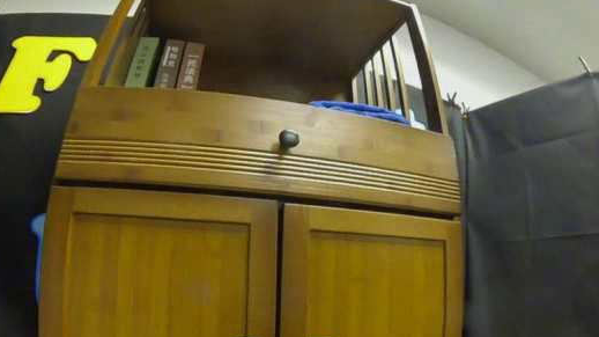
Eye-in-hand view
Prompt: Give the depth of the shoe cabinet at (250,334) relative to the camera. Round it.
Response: 16 inches

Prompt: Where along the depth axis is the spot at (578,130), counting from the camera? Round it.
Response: 40 inches

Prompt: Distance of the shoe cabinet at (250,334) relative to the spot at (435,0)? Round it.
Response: 90 inches

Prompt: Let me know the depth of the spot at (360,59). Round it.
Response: 39 inches

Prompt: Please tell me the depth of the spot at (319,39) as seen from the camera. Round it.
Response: 36 inches

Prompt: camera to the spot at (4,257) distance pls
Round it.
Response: 25 inches

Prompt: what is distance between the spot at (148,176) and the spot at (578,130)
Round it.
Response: 51 inches

